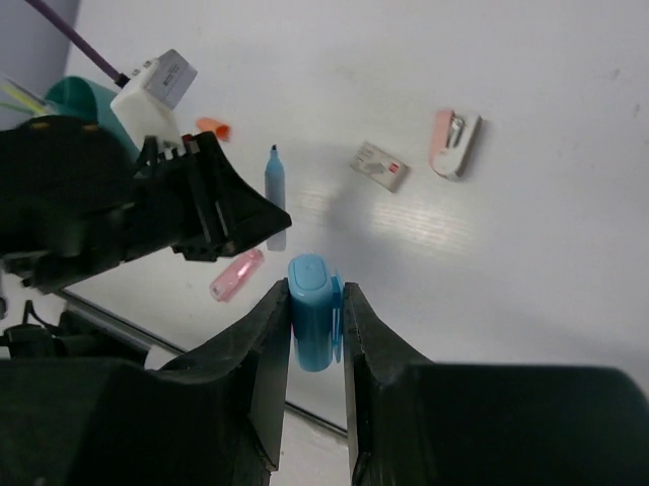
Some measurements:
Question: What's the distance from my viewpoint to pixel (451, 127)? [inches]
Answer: 14.9 in

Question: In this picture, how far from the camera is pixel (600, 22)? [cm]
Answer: 35.0 cm

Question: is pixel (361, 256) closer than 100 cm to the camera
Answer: yes

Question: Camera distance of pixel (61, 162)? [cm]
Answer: 18.8 cm

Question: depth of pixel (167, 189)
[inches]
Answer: 11.3 in

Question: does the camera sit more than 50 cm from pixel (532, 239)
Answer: no

